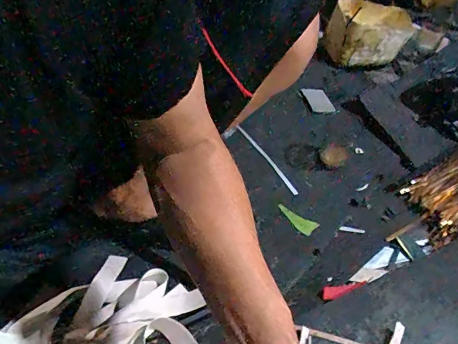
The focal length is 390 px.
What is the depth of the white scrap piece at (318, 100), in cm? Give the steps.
Edge pixels: (300, 89), (336, 110)
True span: about 9.1 cm
Span in the image = sqrt((336 - 300)^2 + (110 - 89)^2) = 42 px
Distance = focal length * true span / span in the image = 390 * 9.1 / 42 = 84.5 cm
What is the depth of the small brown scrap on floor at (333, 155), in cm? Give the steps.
Edge pixels: (319, 155), (348, 155)
True span: about 5.8 cm
Span in the image = 348 - 319 = 29 px
Distance = focal length * true span / span in the image = 390 * 5.8 / 29 = 78.0 cm
